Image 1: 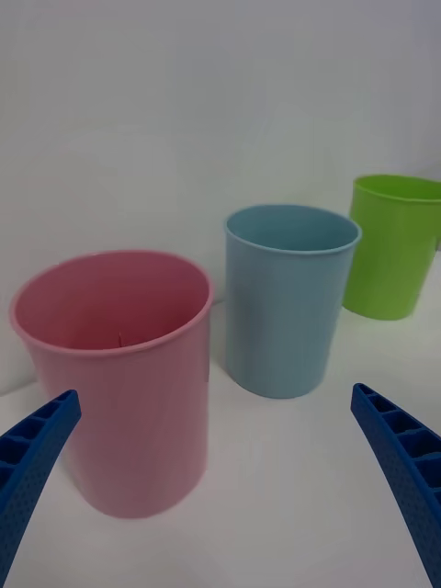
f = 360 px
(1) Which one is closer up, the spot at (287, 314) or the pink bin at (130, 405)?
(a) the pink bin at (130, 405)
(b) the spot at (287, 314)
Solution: (a)
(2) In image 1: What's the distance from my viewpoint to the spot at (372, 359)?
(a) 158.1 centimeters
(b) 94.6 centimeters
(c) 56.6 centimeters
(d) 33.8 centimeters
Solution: (c)
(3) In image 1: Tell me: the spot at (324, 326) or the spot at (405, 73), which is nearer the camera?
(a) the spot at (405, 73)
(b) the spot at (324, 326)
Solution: (b)
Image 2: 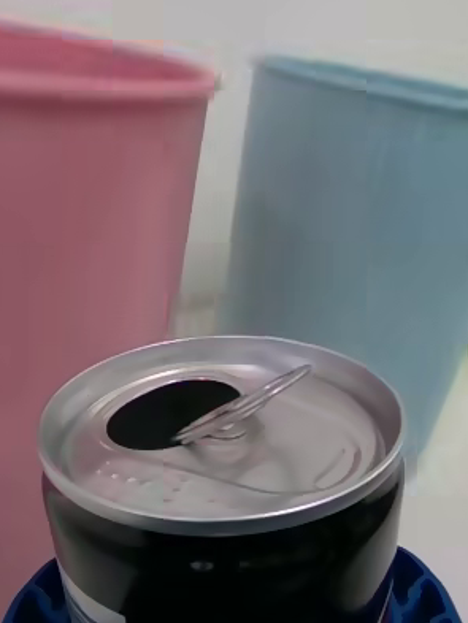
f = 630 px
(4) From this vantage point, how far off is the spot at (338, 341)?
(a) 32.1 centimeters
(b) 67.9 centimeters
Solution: (a)
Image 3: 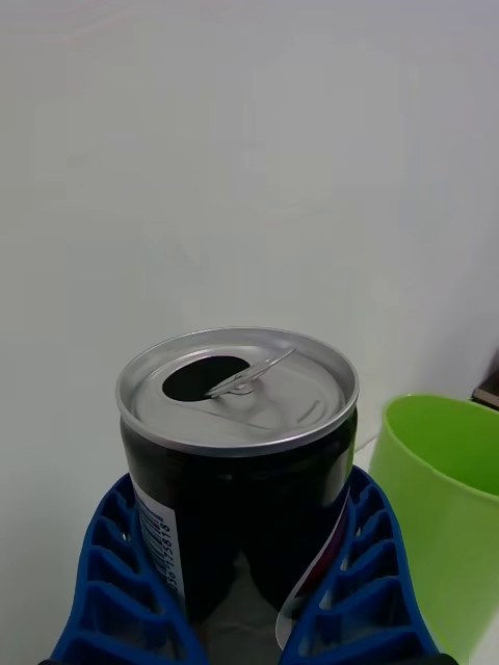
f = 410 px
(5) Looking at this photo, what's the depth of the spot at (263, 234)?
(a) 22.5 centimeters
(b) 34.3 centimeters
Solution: (b)
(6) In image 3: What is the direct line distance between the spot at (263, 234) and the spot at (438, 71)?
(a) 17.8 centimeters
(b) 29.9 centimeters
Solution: (b)
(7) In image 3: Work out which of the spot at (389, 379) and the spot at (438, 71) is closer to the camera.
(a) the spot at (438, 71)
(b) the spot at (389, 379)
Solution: (a)
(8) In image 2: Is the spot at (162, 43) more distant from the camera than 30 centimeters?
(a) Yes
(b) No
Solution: (a)
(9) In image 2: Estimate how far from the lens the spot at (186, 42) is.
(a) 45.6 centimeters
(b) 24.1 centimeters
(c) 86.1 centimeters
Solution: (a)
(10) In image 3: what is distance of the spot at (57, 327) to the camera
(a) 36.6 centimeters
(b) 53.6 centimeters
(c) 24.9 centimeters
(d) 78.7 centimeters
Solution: (c)
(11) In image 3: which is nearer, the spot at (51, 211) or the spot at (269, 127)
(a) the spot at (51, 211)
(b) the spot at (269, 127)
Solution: (a)
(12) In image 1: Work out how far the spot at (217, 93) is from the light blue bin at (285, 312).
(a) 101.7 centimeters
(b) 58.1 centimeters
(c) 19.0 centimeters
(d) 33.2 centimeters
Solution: (d)
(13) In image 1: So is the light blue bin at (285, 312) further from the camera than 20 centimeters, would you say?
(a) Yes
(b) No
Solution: (a)
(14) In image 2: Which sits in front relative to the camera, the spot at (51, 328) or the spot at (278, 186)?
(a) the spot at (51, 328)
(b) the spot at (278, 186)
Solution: (a)
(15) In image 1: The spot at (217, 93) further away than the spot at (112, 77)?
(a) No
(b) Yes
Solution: (b)
